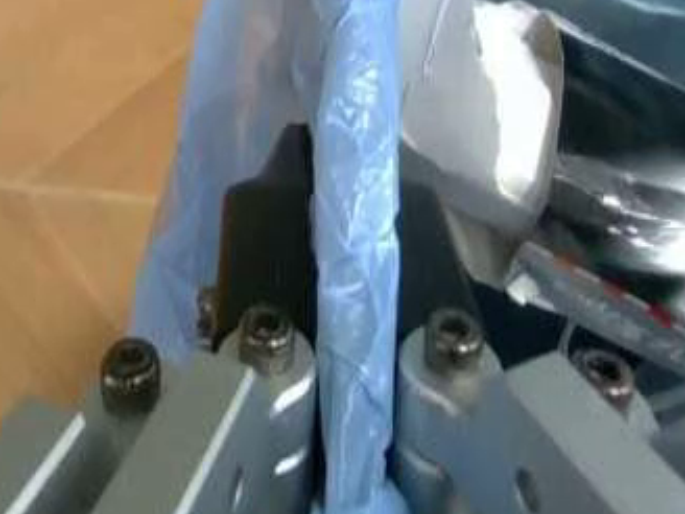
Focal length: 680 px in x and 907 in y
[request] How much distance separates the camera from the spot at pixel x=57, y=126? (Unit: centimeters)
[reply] 54.6 centimeters
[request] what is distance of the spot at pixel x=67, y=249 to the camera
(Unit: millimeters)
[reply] 510 millimeters
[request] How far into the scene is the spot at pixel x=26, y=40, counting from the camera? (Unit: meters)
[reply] 0.566 meters
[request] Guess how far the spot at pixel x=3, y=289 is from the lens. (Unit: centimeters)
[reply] 48.6 centimeters
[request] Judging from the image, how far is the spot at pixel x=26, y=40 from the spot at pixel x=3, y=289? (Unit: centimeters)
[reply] 18.4 centimeters
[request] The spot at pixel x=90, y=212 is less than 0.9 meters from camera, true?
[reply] yes
